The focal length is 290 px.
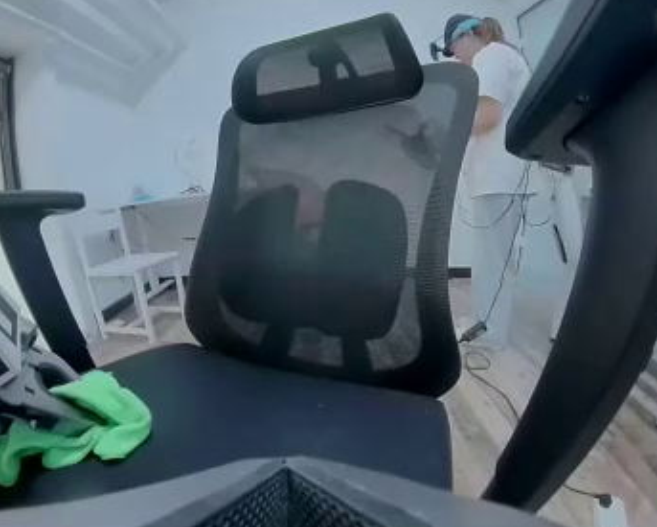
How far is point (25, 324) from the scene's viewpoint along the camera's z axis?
17.8 centimetres

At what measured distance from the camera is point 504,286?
124.8 cm

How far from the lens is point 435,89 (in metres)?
0.435

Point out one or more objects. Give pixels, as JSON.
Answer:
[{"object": "white-shirted person", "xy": [497, 85]}]

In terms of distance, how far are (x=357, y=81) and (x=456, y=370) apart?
466mm

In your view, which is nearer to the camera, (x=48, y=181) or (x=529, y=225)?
(x=48, y=181)

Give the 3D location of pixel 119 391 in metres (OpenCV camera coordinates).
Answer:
(-0.215, 0.126, 0.232)

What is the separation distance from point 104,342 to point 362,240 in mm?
1706

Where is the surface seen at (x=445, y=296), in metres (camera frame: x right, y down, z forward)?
(0.146, 0.037, 0.355)

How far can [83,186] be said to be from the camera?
1476mm

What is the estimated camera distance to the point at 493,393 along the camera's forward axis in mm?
911

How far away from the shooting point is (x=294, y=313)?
0.449m

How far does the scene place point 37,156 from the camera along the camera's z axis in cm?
118.5

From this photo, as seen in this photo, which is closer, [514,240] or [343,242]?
[343,242]

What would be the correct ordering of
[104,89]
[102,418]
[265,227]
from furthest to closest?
[104,89], [265,227], [102,418]

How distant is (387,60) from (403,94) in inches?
2.45

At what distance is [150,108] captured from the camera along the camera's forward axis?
1923 mm

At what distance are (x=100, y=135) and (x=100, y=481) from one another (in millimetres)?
2230
